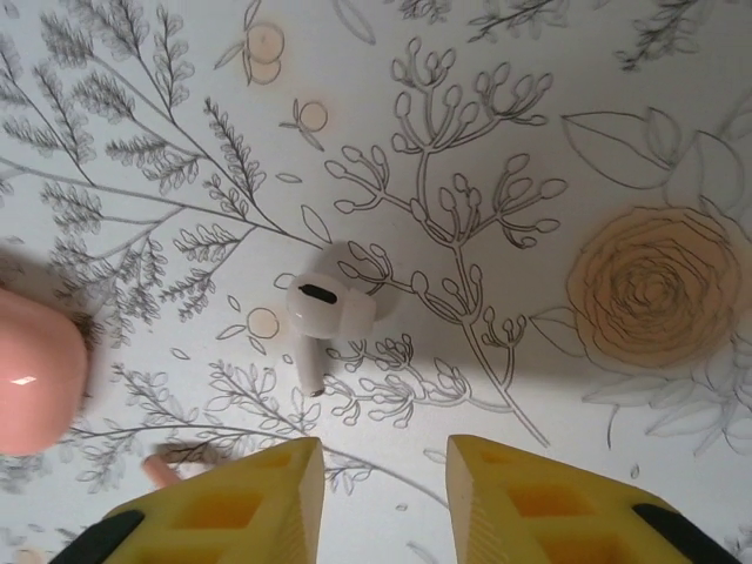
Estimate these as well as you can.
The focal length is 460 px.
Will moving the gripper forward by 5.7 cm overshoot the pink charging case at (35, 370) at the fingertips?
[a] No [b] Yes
b
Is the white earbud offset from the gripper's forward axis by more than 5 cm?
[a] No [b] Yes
a
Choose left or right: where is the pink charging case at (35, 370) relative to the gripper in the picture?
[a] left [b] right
a
